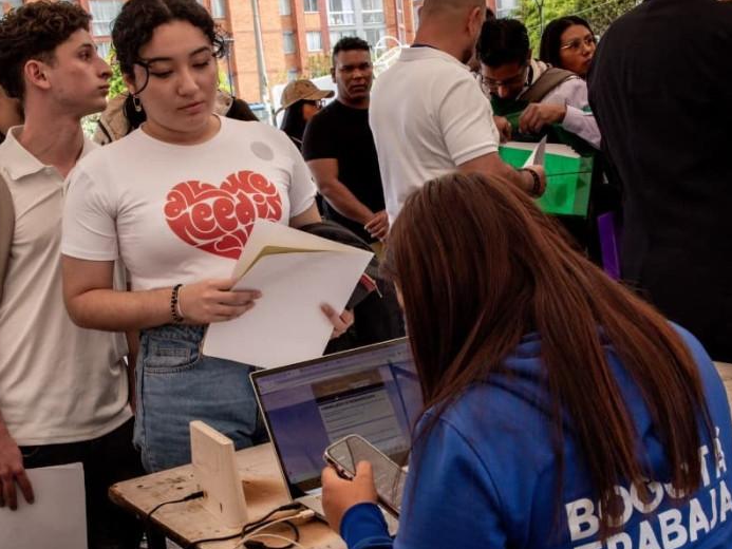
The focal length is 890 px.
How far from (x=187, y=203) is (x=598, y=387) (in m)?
1.01

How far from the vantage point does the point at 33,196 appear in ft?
6.45

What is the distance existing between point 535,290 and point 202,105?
1.00m

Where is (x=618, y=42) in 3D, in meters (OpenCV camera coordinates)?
(0.64, -0.59, 2.28)

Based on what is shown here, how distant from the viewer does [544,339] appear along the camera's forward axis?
1.02 metres

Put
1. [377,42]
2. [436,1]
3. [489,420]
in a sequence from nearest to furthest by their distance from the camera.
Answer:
[489,420], [436,1], [377,42]

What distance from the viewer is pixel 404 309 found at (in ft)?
3.68

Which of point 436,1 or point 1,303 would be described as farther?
point 436,1

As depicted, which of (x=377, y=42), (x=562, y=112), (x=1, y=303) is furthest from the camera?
(x=377, y=42)

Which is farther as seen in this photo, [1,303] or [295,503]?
[1,303]

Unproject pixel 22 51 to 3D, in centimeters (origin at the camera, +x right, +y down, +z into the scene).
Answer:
(-75, -49, 192)

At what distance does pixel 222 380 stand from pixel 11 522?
21.7 inches

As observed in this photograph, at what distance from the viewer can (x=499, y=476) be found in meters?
0.99

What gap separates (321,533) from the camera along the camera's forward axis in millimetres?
1565

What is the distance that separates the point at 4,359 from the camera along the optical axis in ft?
6.34

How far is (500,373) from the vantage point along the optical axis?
1.02m

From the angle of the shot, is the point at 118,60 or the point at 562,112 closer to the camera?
the point at 118,60

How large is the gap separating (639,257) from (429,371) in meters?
1.37

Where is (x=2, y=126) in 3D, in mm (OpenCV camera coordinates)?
(-939, -384, 2266)

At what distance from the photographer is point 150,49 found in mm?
1770

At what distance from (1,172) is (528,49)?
7.41 feet

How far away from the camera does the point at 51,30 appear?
1917 millimetres

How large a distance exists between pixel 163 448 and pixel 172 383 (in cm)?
16
